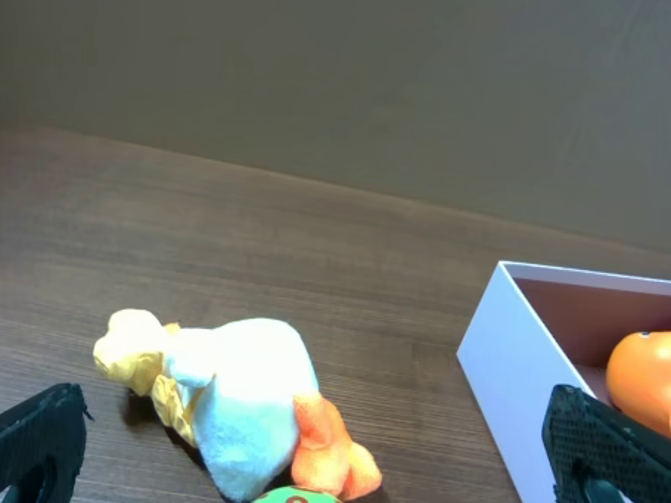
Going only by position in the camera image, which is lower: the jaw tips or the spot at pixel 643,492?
the spot at pixel 643,492
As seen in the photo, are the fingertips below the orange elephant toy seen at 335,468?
no
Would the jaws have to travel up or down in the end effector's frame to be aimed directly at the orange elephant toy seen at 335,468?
down
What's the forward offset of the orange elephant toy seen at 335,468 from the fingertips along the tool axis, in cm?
approximately 9.5 cm
